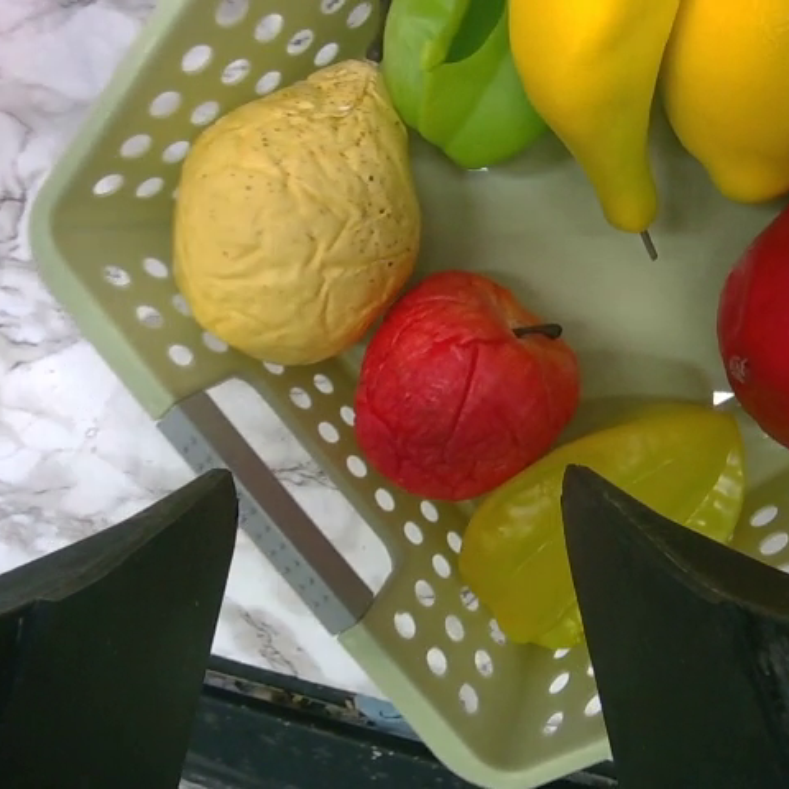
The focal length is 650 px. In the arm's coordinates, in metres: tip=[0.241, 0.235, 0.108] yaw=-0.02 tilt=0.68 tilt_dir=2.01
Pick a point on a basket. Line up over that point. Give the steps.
Basket: pixel (508, 714)
Spot straight below the gripper: (439, 440)
Error right in the image ≈ 0.021 m
Error up in the image ≈ -0.087 m
Image right, in the arm's axes = (cos(yaw), sin(yaw)) = (cos(-0.02), sin(-0.02)) = (1.000, -0.020)
Image up, in the arm's axes = (-sin(yaw), cos(yaw)) = (0.020, 1.000)
Move = error right × image right + error up × image up = 0.021 × (1.000, -0.020) + (-0.087) × (0.020, 1.000) = (0.019, -0.087) m
Target = tip + move = (0.241, 0.235) + (0.019, -0.087) = (0.260, 0.148) m
Distance to move = √(0.019² + (-0.087)²) = 0.089 m
Lined up before moving (within 0.02 m)? 0.089 ≥ 0.02, so no
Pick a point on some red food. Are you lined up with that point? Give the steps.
Red food: pixel (464, 401)
Spot straight below the gripper: (439, 440)
Error right in the image ≈ 0.007 m
Error up in the image ≈ 0.011 m
Image right, in the arm's axes = (cos(yaw), sin(yaw)) = (cos(-0.02), sin(-0.02)) = (1.000, -0.020)
Image up, in the arm's axes = (-sin(yaw), cos(yaw)) = (0.020, 1.000)
Move = error right × image right + error up × image up = 0.007 × (1.000, -0.020) + 0.011 × (0.020, 1.000) = (0.007, 0.011) m
Target = tip + move = (0.241, 0.235) + (0.007, 0.011) = (0.248, 0.246) m
Distance to move = √(0.007² + 0.011²) = 0.013 m
Lined up (within 0.02 m)? 0.013 < 0.02, so yes
